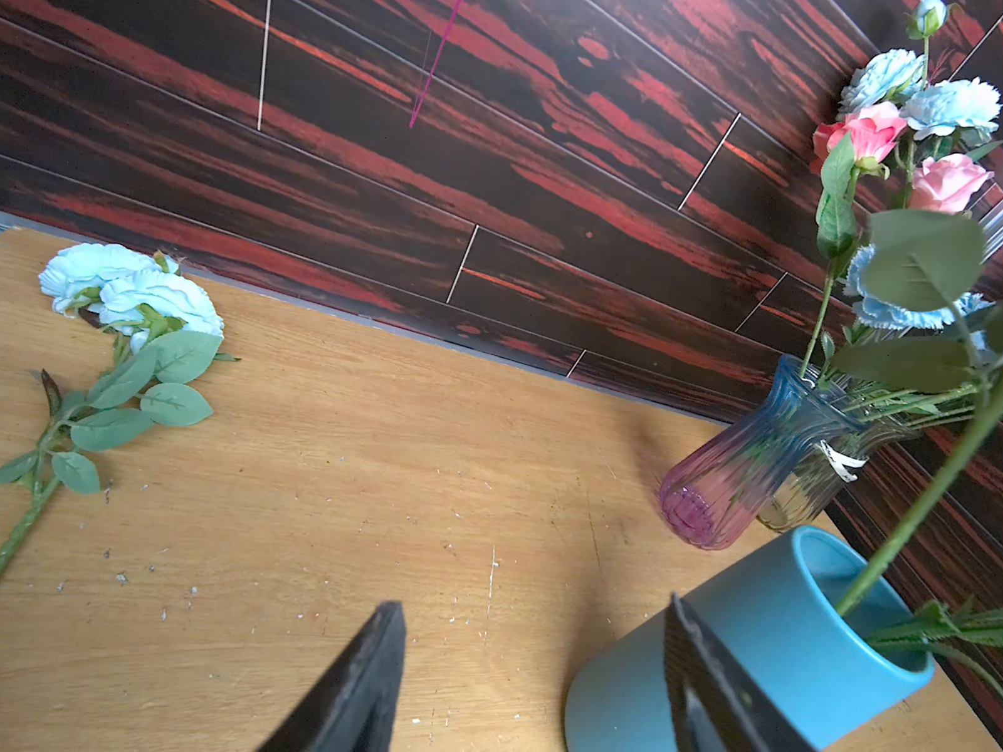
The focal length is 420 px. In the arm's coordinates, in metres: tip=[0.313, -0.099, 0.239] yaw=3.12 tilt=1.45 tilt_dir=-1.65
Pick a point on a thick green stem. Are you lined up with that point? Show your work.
Thick green stem: at (44, 489)
Where the gripper would land if lowered vertically: below the picture
Error right in the picture ~ -0.218 m
Error up in the picture ~ 0.128 m
Picture right, in the arm's axes = (cos(yaw), sin(yaw)) = (cos(3.12), sin(3.12)) = (-1.000, 0.022)
Picture up, in the arm's axes = (-sin(yaw), cos(yaw)) = (-0.022, -1.000)
Move = error right * picture right + error up * picture up = -0.218 * (-1.000, 0.022) + 0.128 * (-0.022, -1.000) = (0.215, -0.133) m
New position = tip + move = (0.313, -0.099) + (0.215, -0.133) = (0.528, -0.232) m
Length of the move = sqrt(0.215**2 + (-0.133)**2) = 0.253 m
Lined up (within 0.02 m)? 0.253 >= 0.02, so no
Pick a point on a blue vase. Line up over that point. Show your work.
Blue vase: at (830, 682)
Where the gripper would land if lowered vertically: below the picture
Error right in the picture ~ 0.165 m
Error up in the picture ~ 0.030 m
Picture right, in the arm's axes = (cos(yaw), sin(yaw)) = (cos(3.12), sin(3.12)) = (-1.000, 0.022)
Picture up, in the arm's axes = (-sin(yaw), cos(yaw)) = (-0.022, -1.000)
Move = error right * picture right + error up * picture up = 0.165 * (-1.000, 0.022) + 0.030 * (-0.022, -1.000) = (-0.166, -0.026) m
New position = tip + move = (0.313, -0.099) + (-0.166, -0.026) = (0.147, -0.125) m
Length of the move = sqrt((-0.166)**2 + (-0.026)**2) = 0.168 m
Lined up to begin with (within 0.02 m)? 0.168 >= 0.02, so no
